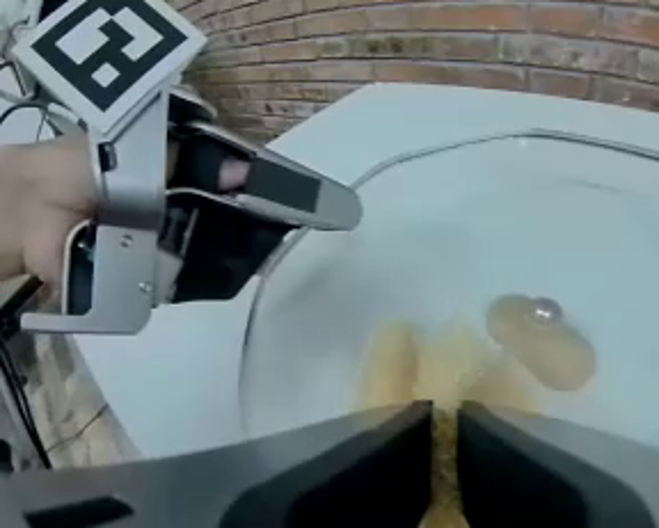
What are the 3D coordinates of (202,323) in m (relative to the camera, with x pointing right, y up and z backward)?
(-0.112, -0.052, -0.313)

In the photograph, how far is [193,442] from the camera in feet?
0.788

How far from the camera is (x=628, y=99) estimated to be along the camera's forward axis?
38.8cm

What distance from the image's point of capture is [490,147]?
0.356 metres

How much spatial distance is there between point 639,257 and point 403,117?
0.373 meters

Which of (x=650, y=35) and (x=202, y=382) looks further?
(x=650, y=35)

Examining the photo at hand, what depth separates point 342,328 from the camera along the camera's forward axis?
0.257 meters

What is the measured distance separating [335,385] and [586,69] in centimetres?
60.6

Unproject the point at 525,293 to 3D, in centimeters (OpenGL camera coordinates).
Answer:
(13.7, -2.4, -21.8)

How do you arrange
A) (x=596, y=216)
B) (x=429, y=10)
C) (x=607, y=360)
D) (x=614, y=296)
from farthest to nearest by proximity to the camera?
(x=429, y=10) → (x=596, y=216) → (x=614, y=296) → (x=607, y=360)

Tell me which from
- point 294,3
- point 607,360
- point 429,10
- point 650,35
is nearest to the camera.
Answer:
point 607,360

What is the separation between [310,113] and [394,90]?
1.653 ft

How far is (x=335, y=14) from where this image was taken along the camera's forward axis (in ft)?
2.323

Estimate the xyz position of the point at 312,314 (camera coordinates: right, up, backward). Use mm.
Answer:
(-14, -39, -276)

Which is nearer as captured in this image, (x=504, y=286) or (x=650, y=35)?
(x=504, y=286)

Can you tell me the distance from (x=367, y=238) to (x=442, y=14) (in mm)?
528

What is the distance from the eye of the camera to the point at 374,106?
531 millimetres

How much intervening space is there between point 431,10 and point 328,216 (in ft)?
1.967

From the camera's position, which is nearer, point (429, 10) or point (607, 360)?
point (607, 360)

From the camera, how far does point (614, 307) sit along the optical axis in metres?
0.181

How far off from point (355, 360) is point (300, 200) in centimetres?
11.5

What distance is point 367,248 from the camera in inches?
12.03

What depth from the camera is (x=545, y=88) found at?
1.596 feet
